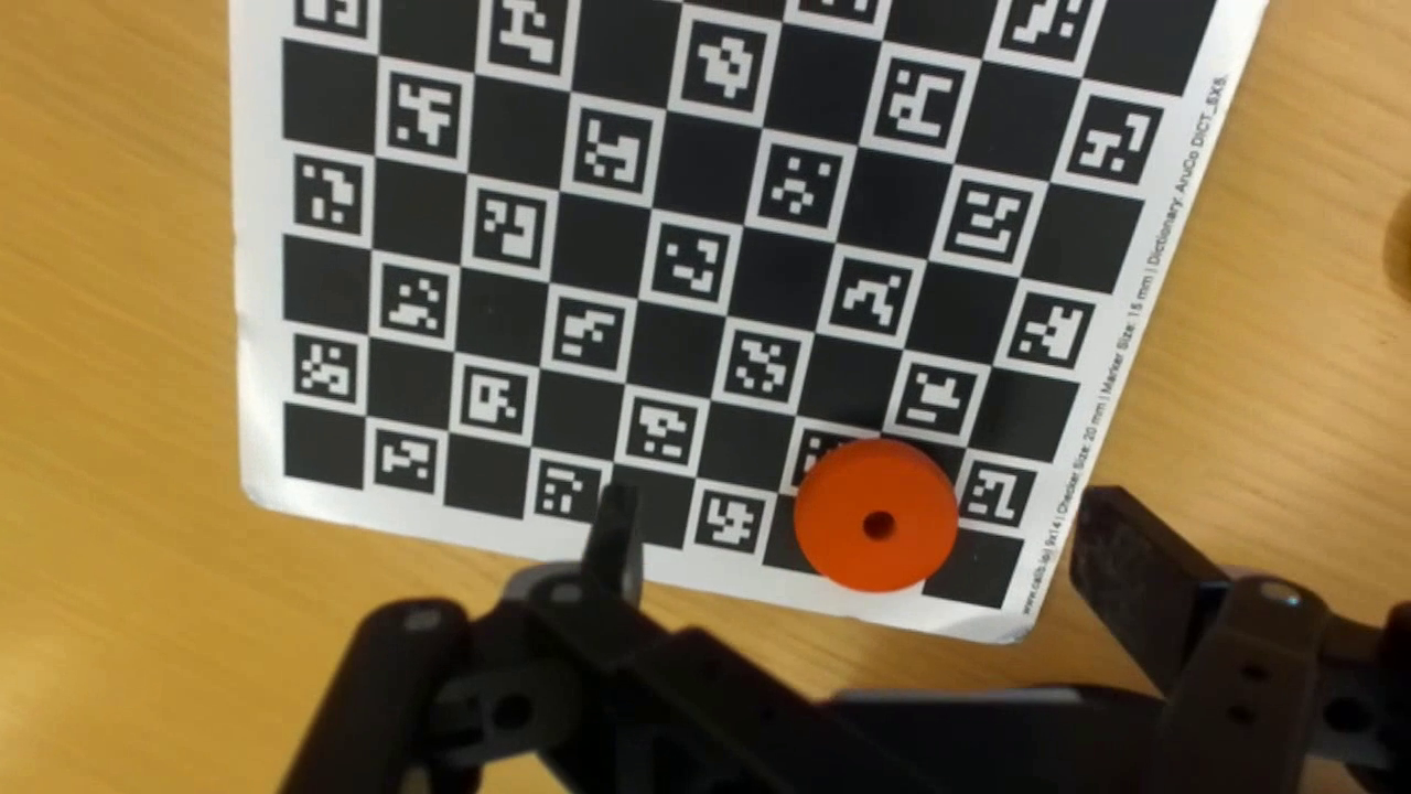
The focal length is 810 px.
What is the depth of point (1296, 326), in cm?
17.6
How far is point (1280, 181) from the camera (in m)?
0.167
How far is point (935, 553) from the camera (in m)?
0.183
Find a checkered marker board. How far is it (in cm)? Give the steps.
Position in the image: (664, 244)
Endpoints: (239, 320), (1145, 320)
Span in the image = 1145 - 239 = 906 px
Actual span ≈ 20.2 cm
Distance = focal length × actual span / span in the image = 810 × 20.2 / 906 = 18.1 cm
